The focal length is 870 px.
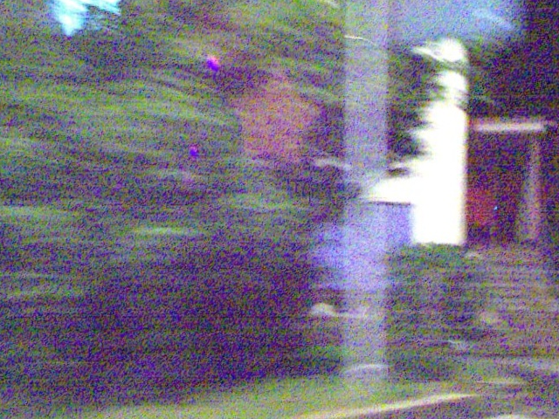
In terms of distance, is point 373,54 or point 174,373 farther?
point 373,54

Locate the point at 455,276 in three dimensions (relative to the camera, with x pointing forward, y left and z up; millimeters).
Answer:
(13228, -2548, -963)

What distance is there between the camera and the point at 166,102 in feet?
20.9

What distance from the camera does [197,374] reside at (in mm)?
7714

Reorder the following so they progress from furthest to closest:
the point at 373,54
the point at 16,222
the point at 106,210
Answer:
the point at 373,54
the point at 106,210
the point at 16,222

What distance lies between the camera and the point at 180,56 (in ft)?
24.9

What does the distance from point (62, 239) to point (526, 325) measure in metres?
9.43

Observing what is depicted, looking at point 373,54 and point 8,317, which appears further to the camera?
point 373,54

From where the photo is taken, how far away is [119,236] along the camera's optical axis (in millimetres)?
6633

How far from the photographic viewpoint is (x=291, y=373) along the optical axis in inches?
341

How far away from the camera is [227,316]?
26.8ft

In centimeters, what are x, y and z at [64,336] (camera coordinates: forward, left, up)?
(727, 186, -105)

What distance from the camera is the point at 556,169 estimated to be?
34.8 m

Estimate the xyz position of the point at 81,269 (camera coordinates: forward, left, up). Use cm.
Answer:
(646, 151, -43)

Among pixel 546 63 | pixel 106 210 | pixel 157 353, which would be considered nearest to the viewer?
pixel 106 210

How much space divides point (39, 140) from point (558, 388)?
17.7ft

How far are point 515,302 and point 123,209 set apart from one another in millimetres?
13341

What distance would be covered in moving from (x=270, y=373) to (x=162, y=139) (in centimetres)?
253

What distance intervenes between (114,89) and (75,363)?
222 cm

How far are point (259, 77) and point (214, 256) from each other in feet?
5.80

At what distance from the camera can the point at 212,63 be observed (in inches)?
318

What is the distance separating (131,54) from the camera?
7501 mm

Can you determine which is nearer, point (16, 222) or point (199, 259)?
point (16, 222)
